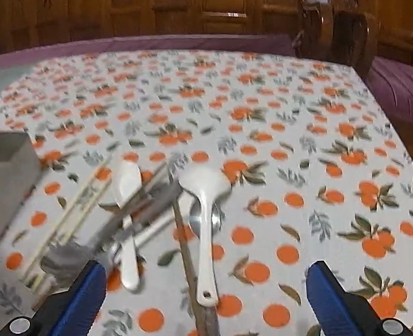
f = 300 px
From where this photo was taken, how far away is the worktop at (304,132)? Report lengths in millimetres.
About 404 millimetres.
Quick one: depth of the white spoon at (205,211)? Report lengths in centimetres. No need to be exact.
Roughly 29 centimetres.
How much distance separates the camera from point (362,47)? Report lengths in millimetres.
Roughly 674 millimetres from the viewpoint.
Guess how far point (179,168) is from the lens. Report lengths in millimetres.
Somewhere near 347 millimetres.
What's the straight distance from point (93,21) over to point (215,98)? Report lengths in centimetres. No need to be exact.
Close to 117 centimetres.
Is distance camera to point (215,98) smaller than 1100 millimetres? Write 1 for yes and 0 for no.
1
